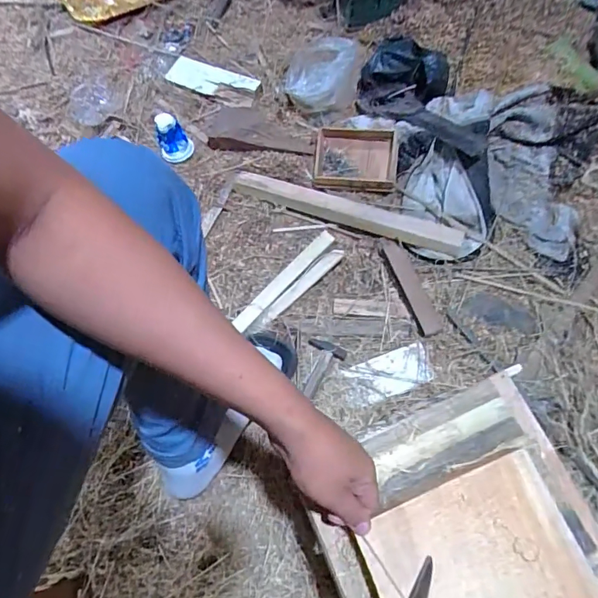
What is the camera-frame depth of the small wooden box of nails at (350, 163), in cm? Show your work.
Opposite edges: (313, 161), (397, 161)
Physical span parallel to the image plane: about 17.0 cm
Span in the image = 397 - 313 = 84 px
Focal length: about 440 px
Depth = focal length * physical span / span in the image = 440 * 17.0 / 84 = 89.0 cm
